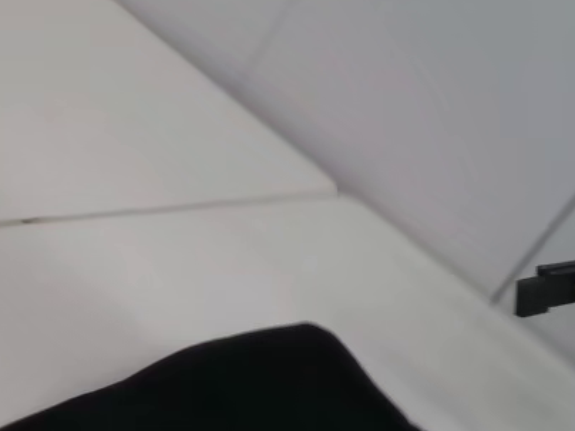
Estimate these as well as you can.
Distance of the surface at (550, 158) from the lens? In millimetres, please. 848mm
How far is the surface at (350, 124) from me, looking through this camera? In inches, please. 37.1in
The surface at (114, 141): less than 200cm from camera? Yes
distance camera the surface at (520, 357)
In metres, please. 0.785m
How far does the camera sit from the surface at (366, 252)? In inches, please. 31.6in
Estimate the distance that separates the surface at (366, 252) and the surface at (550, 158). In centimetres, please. 20.9cm
